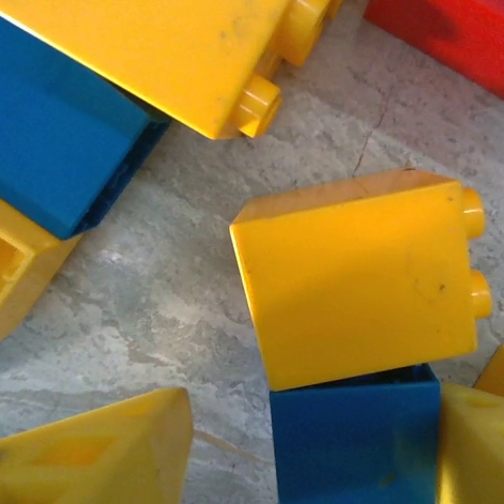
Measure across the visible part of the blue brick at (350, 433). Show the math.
Physical size ≈ 3.2 cm
Opposite edges: (273, 433), (438, 433)
Apparent size = 438 - 273 = 165 px
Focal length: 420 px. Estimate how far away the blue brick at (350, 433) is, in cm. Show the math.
Depth = focal length · physical size / apparent size = 420 · 3.2 / 165 = 8.1 cm
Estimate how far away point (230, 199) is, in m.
0.098
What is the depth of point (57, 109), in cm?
7.7
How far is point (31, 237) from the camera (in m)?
0.079
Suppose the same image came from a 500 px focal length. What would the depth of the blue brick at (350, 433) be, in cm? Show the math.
Depth = focal length · physical size / apparent size = 500 · 3.2 / 165 = 9.7 cm
